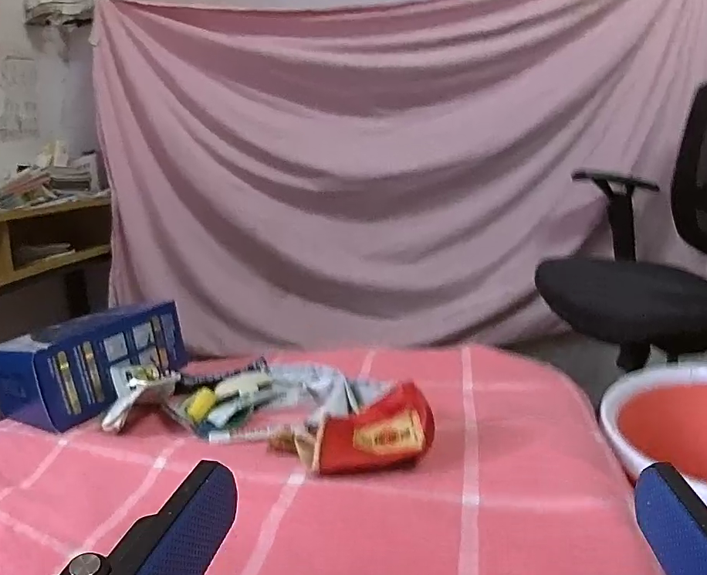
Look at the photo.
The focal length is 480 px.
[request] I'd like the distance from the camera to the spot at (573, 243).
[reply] 1111 mm
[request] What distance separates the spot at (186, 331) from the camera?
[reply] 1295 mm
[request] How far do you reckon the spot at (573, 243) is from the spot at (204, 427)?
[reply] 1044 mm
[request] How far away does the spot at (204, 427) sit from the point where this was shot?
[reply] 346 mm
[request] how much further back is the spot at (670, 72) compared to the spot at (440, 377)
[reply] 527 mm
